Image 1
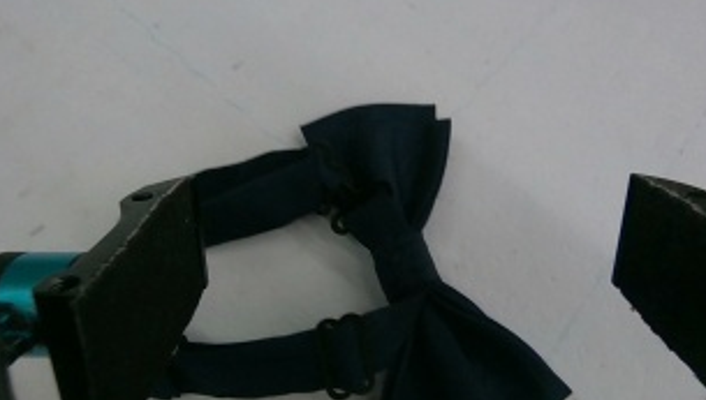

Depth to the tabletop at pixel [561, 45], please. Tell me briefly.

19.9 centimetres or so.

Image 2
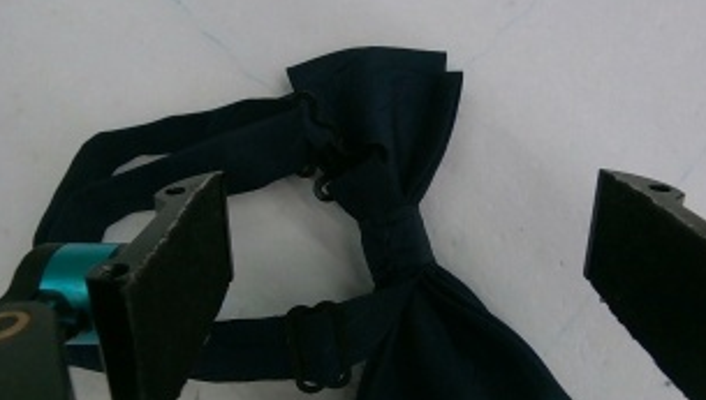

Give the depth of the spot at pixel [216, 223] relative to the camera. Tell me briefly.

Roughly 9.4 centimetres from the viewpoint.

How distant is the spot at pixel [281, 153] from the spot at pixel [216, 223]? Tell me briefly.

Looks like 4.0 centimetres.

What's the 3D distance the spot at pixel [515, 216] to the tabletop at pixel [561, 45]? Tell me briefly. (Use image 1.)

approx 7.9 centimetres

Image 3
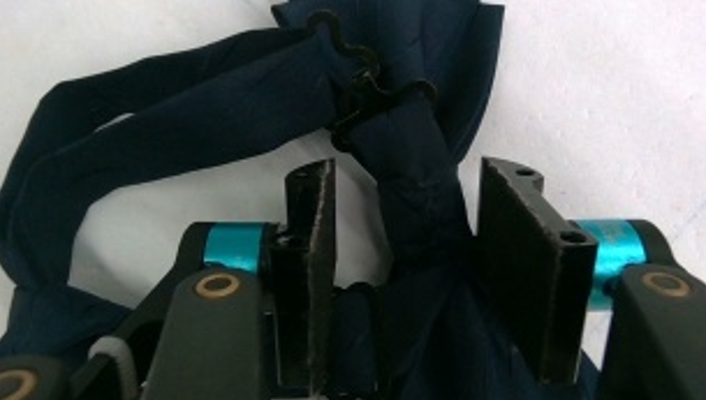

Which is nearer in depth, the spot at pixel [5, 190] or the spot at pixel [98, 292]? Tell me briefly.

The spot at pixel [5, 190] is closest.

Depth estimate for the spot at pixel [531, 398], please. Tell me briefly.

It's about 8.3 centimetres away.

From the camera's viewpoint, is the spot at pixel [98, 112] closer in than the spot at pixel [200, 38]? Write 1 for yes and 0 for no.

1

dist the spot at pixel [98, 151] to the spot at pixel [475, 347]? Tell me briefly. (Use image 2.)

They're about 10.5 centimetres apart.

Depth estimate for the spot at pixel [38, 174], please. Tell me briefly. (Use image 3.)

About 8.7 centimetres from the camera.

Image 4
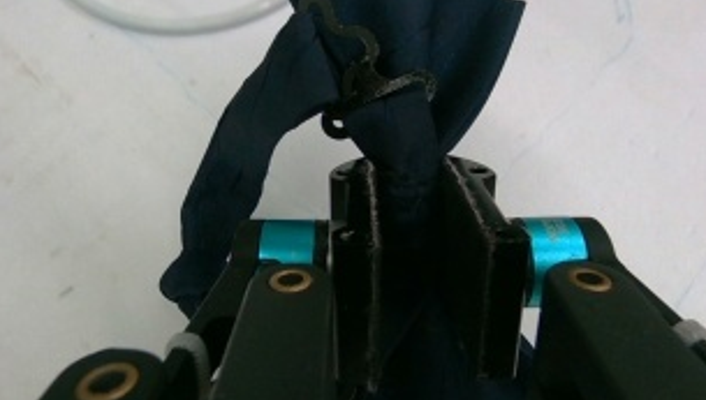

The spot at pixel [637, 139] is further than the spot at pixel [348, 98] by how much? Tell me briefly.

10.8 centimetres, approximately.

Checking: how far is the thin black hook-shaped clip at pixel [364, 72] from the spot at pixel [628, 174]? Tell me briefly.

I'd say 14.5 centimetres.

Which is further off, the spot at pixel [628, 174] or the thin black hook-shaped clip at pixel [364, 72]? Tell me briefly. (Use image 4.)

The spot at pixel [628, 174], it's more distant.

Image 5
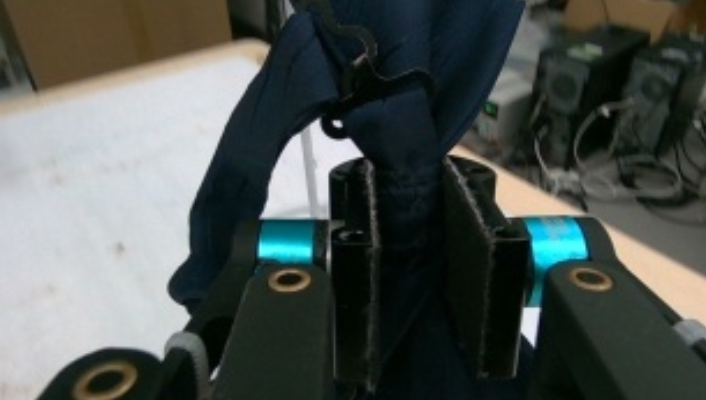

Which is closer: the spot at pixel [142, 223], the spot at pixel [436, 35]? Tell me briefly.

That would be the spot at pixel [436, 35].

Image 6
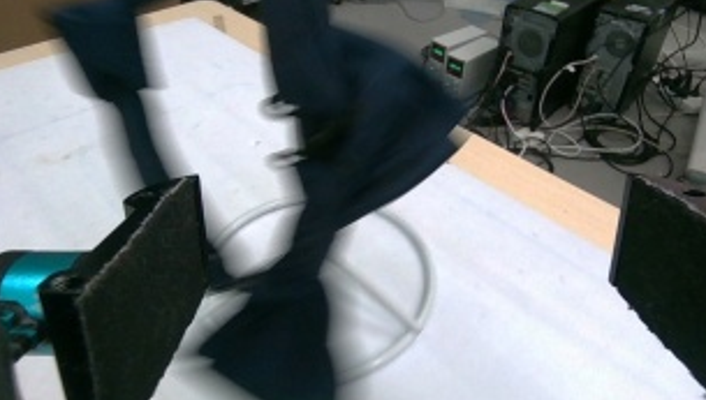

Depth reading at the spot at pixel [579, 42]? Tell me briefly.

Approximately 151.7 centimetres.

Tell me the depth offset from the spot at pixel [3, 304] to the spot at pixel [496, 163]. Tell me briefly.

About 32.5 centimetres.

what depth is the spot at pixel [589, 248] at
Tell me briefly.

The camera is 31.2 centimetres from the spot at pixel [589, 248].

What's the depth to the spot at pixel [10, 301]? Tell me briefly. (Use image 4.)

16.2 centimetres from the camera.

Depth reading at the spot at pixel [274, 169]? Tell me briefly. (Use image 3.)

Close to 10.2 centimetres.

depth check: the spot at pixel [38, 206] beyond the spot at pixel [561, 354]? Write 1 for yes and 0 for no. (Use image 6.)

1

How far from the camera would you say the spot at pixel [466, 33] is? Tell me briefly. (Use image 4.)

Estimated at 9.0 centimetres.

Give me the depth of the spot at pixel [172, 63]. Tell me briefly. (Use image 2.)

I'd say 15.2 centimetres.

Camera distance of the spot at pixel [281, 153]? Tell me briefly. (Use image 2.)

13.0 centimetres, roughly.

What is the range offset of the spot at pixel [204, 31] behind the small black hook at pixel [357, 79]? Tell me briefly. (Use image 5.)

Approximately 201.7 centimetres.

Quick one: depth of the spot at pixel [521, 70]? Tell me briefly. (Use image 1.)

Looks like 19.3 centimetres.

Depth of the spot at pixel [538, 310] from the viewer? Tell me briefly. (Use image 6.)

27.7 centimetres.

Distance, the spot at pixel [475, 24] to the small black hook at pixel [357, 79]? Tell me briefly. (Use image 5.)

roughly 2.4 centimetres

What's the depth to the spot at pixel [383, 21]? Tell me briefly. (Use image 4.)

Around 8.5 centimetres.

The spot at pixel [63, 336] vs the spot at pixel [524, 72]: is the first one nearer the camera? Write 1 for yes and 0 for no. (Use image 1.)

1

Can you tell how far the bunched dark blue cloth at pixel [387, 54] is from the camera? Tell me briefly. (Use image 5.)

Somewhere near 8.6 centimetres.

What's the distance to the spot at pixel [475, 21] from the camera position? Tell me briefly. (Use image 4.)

It's roughly 9.0 centimetres from the lens.

